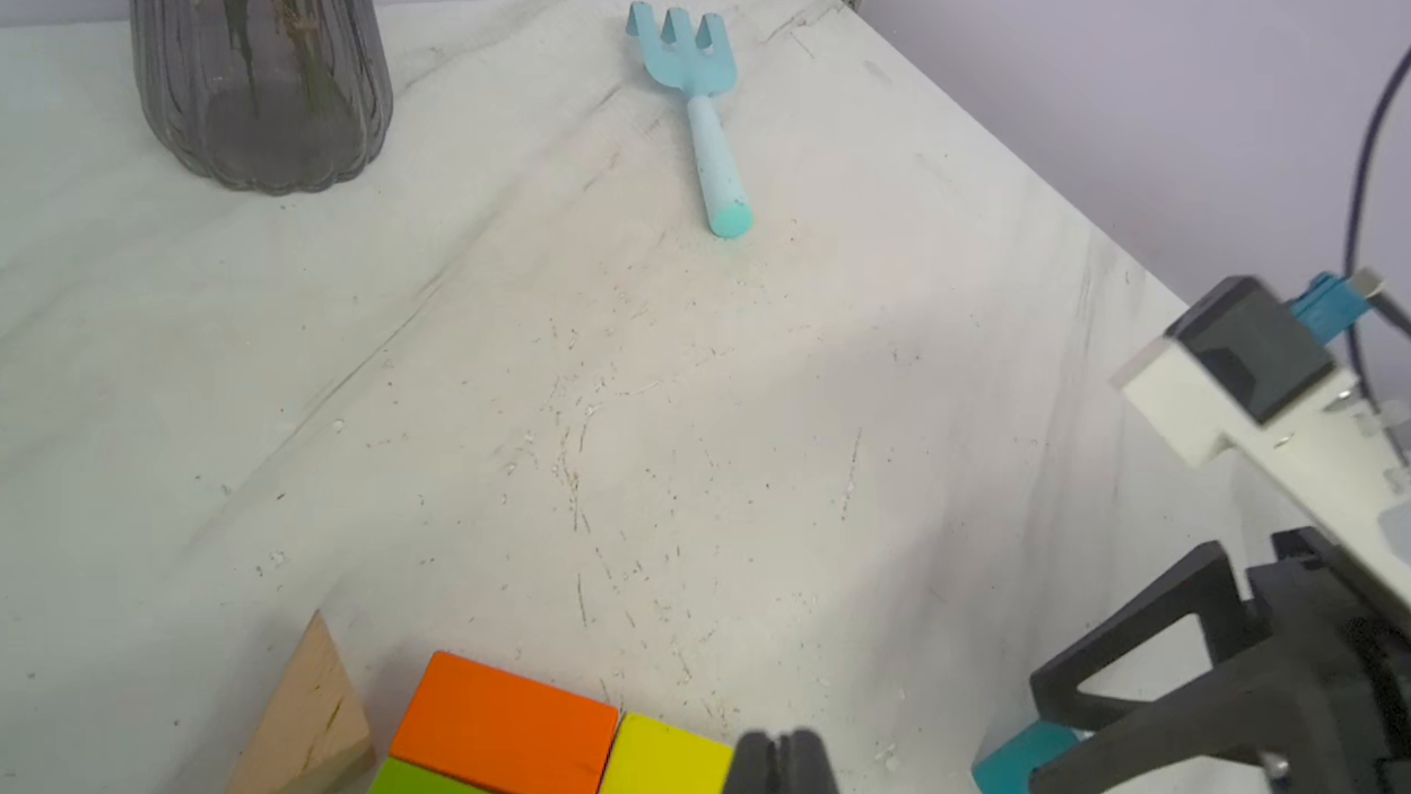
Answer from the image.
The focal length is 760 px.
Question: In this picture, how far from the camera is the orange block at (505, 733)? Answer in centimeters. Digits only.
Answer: 22.7

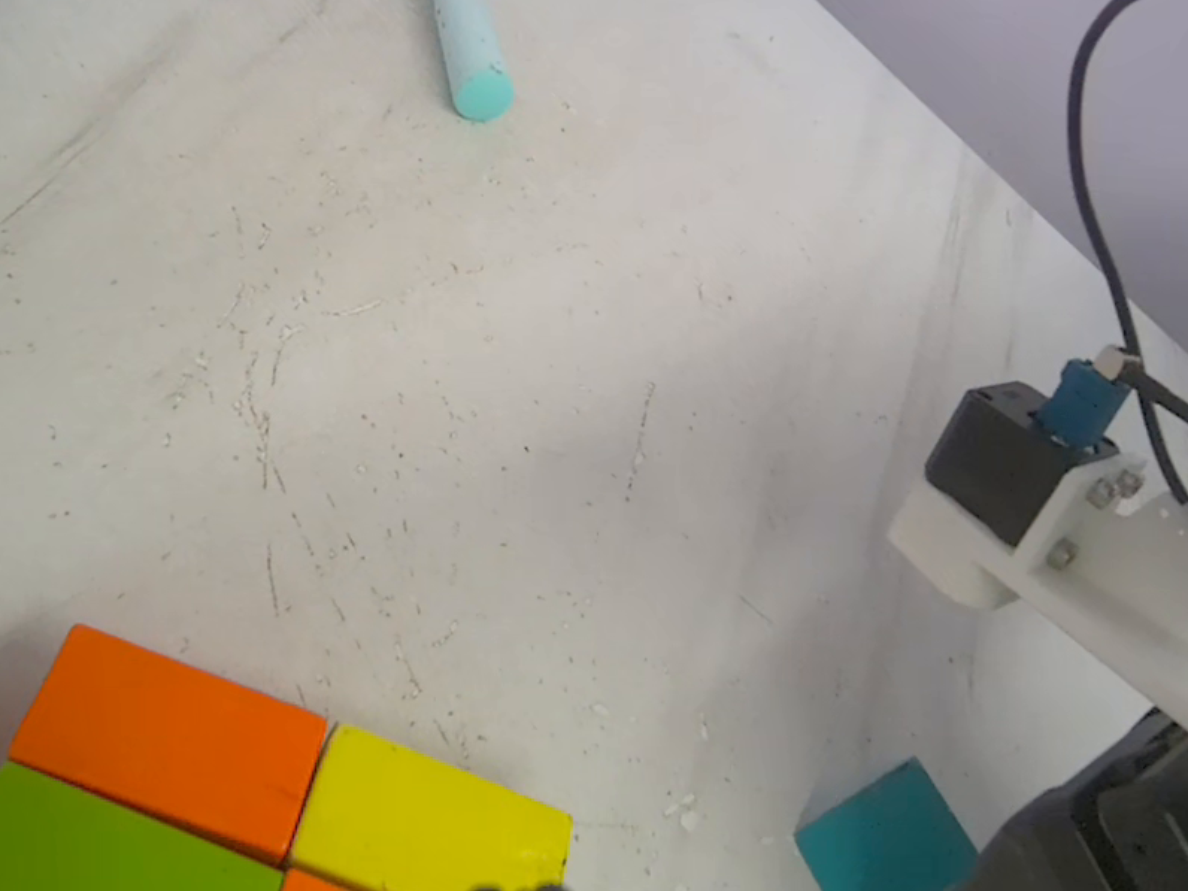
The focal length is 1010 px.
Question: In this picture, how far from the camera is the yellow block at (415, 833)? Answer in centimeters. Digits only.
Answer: 22.2

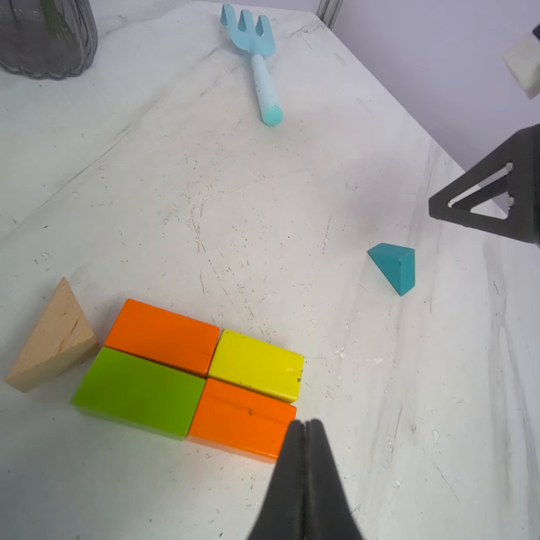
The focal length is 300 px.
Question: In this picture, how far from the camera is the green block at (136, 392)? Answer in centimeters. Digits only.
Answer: 16.7

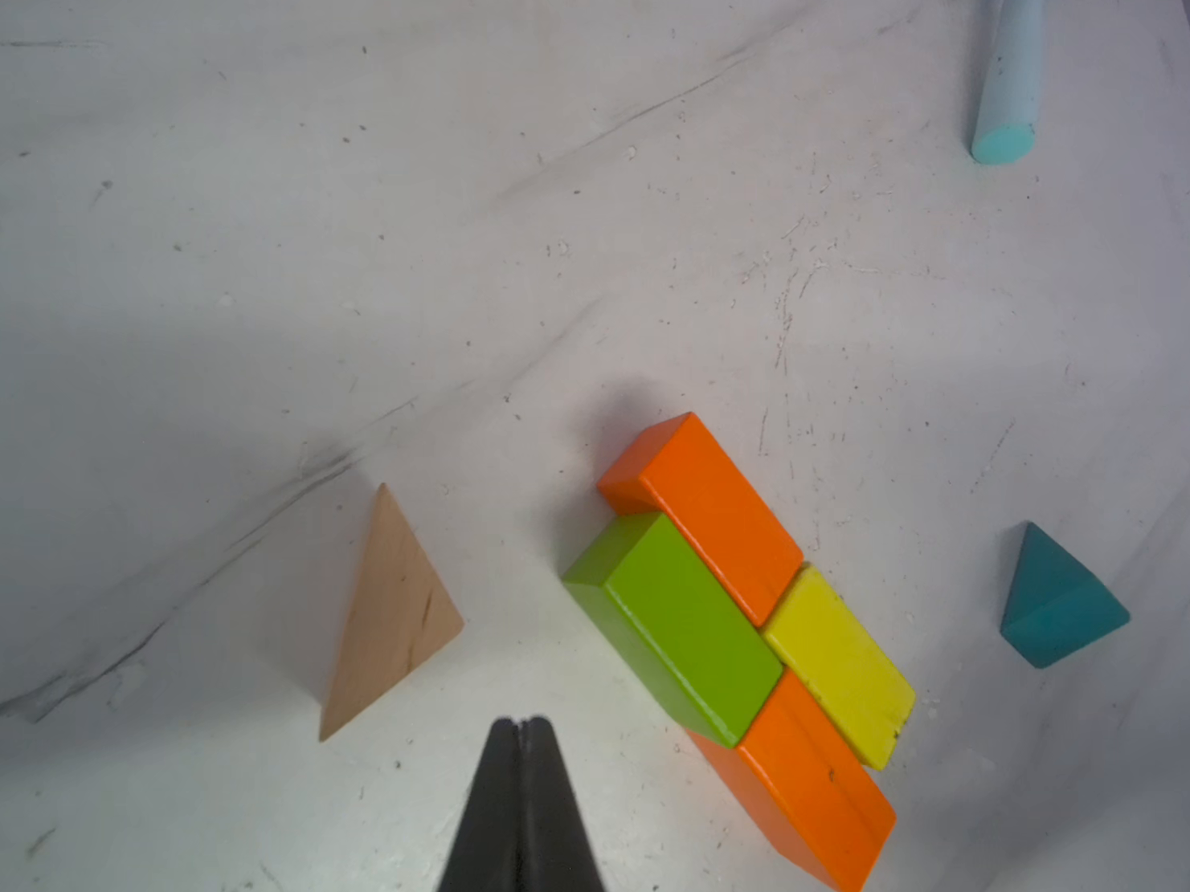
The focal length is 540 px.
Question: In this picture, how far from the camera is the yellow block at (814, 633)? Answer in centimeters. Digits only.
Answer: 17.2

